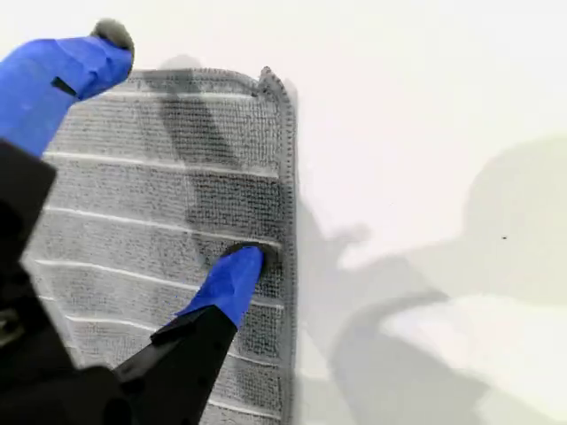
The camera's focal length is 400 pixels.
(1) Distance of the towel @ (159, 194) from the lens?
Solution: 17.1 cm.
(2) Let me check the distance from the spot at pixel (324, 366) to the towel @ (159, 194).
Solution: 9.9 cm.
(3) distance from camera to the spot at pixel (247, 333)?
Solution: 17.3 cm.
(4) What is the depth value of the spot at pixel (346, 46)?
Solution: 12.4 cm.
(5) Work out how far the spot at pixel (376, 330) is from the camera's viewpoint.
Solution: 14.8 cm.
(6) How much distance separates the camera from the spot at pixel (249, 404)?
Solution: 18.4 cm.
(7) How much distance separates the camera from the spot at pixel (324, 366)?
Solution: 16.2 cm.
